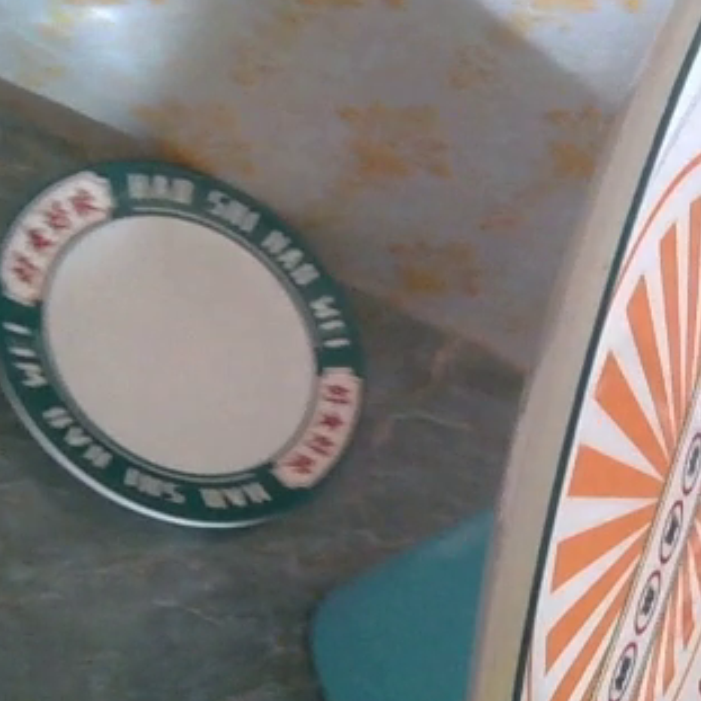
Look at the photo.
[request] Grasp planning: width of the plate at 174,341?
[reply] ~6.8 inches
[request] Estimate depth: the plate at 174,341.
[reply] ~16.2 inches
